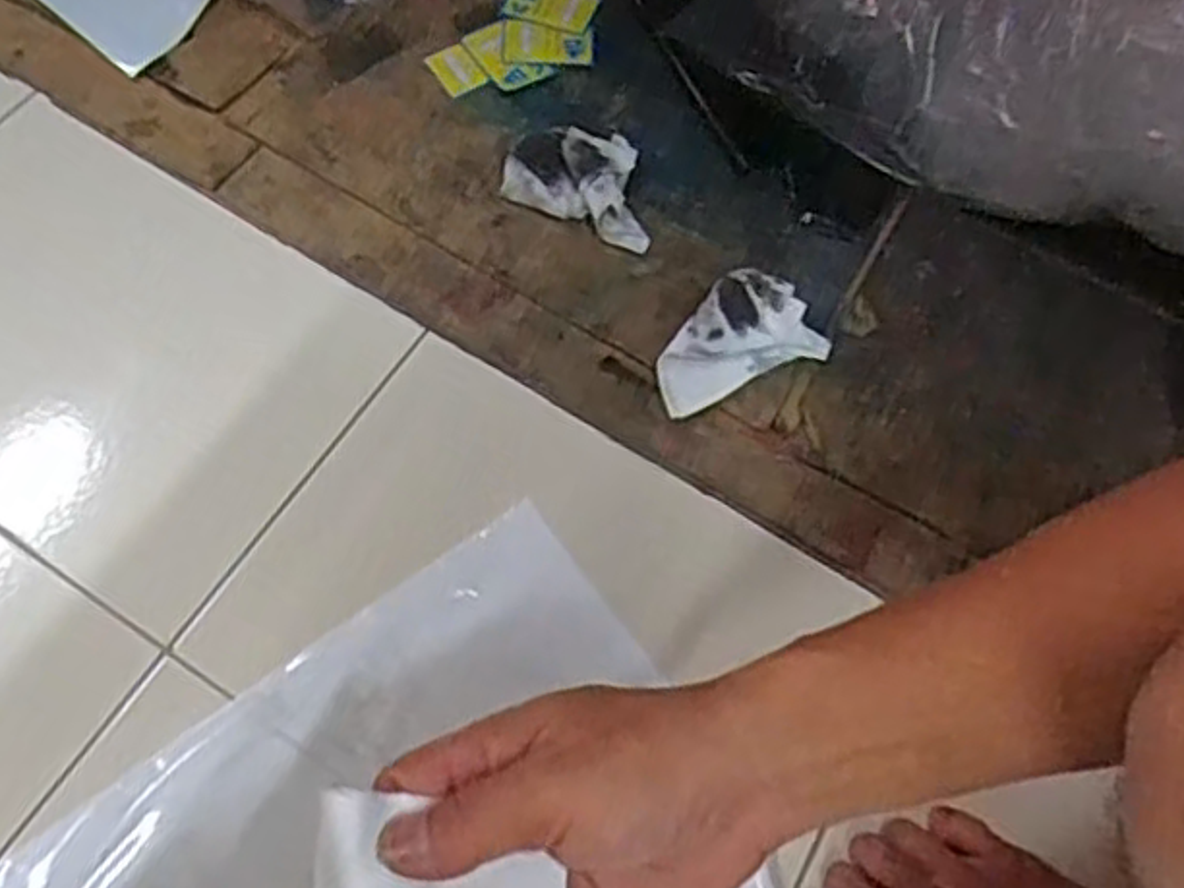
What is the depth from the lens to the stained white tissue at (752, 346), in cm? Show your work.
Opposite edges: (656, 372), (807, 307)
Physical size parallel to the image plane ≈ 9.0 cm
Size in the image = √((807 - 656)² + (372 - 307)²) = 164 px
Focal length ≈ 1090 px
Depth = focal length · physical size / size in the image = 1090 · 9.0 / 164 = 59.8 cm
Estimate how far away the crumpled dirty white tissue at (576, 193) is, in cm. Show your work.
Opposite edges: (501, 173), (650, 238)
Physical size parallel to the image plane ≈ 9.7 cm
Size in the image = √((650 - 501)² + (238 - 173)²) = 163 px
Depth = focal length · physical size / size in the image = 1090 · 9.7 / 163 = 64.9 cm
